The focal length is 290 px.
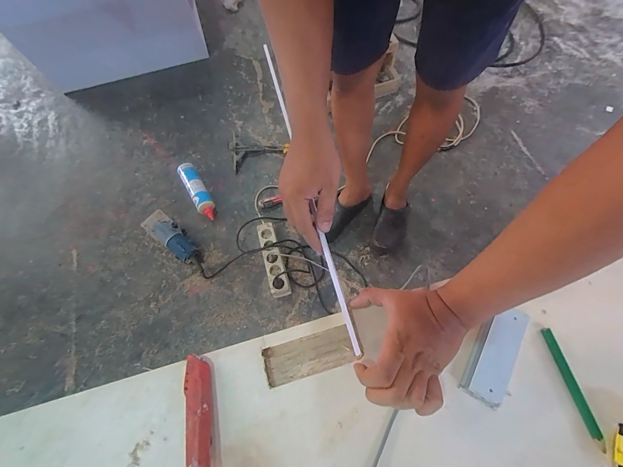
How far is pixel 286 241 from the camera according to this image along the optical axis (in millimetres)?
1050

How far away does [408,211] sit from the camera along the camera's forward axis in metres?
1.072

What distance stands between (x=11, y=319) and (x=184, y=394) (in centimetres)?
110.3

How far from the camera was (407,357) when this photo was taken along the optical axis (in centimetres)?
32.5

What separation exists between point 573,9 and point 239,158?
1966mm

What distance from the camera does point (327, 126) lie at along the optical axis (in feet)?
1.228

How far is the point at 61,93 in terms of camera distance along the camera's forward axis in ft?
4.773

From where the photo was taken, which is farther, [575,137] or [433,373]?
[575,137]

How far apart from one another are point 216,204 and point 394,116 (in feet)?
2.825

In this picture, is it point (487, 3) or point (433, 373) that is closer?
point (433, 373)

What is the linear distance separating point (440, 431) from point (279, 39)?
20.35 inches

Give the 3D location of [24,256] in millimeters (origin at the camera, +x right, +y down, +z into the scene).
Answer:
(-1097, 88, 1109)

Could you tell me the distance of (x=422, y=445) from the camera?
0.339 meters

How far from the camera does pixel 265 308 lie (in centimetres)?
97.5

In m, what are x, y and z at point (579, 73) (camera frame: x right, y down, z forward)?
(1.253, -0.747, 1.356)

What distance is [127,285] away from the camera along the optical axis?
102.9cm

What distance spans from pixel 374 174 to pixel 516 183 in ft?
1.776

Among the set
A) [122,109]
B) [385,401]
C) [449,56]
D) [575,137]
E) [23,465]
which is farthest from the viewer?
[122,109]

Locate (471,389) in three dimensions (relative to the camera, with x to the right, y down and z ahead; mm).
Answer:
(193, 188, 349)

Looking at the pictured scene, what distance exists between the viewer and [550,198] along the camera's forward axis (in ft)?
0.788

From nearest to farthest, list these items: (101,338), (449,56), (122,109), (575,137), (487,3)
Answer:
(487,3), (449,56), (101,338), (575,137), (122,109)

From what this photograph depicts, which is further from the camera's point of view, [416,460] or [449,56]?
[449,56]

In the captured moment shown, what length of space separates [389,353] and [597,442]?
0.266 meters
